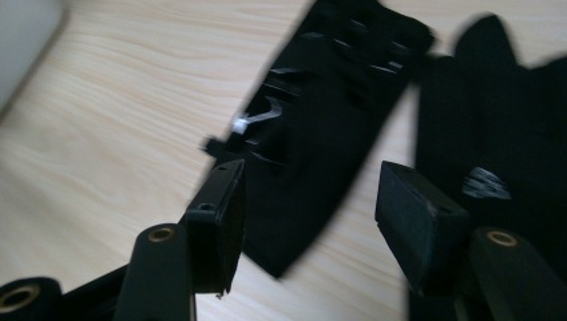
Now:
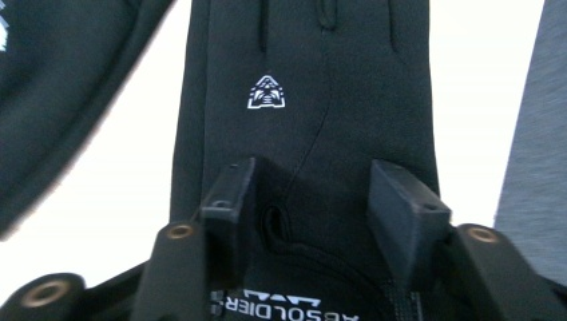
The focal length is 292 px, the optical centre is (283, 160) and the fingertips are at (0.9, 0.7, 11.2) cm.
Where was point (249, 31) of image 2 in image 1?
[463, 128]
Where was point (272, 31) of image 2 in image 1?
[487, 132]
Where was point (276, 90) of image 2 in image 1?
[495, 182]
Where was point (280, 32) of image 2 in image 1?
[495, 133]
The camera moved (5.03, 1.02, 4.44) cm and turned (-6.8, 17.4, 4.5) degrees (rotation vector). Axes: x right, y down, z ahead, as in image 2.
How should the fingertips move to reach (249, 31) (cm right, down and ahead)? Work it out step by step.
Match in image 1: (463, 128)
Lens distortion: small
Corrected for the turn = (463, 128) rotated by (6.8, -17.4, -4.5) degrees = (356, 89)
Shift in x = 356 - 249 = 107 px
Pixels from centre = 356 - 283 = 73 px
Depth = (focal length · move right - pixels from centre · move ahead) / shift = (292 · 5.03 - 73 · 4.44) / 107 = (1468.76 - 324.12) / 107 = 1144.64 / 107 = 10.7 cm
Right of the camera = (x - centre x) · depth / focal length = (249 - 283) · 10.7 / 292 = -1.2 cm
Down from the camera = (y - centre y) · depth / focal length = (31 - 160) · 10.7 / 292 = -4.7 cm
From the fingertips = (right, down, depth) - fingertips = (-1.2, -4.7, 10.7) - (0.9, 0.7, 11.2) = (-2.1, -5.4, -0.5) cm
Between the fingers? no
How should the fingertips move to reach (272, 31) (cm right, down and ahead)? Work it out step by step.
Match in image 1: (487, 132)
Lens distortion: small
Corrected for the turn = (487, 132) rotated by (6.8, -17.4, -4.5) degrees = (374, 92)
Shift in x = 374 - 272 = 102 px
Pixels from centre = 374 - 283 = 91 px
Depth = (focal length · move right - pixels from centre · move ahead) / shift = (292 · 5.03 - 91 · 4.44) / 102 = (1468.76 - 404.04) / 102 = 1064.72 / 102 = 10.4 cm
Right of the camera = (x - centre x) · depth / focal length = (272 - 283) · 10.4 / 292 = -0.4 cm
Down from the camera = (y - centre y) · depth / focal length = (31 - 160) · 10.4 / 292 = -4.6 cm
From the fingertips = (right, down, depth) - fingertips = (-0.4, -4.6, 10.4) - (0.9, 0.7, 11.2) = (-1.3, -5.3, -0.8) cm
Between the fingers? no
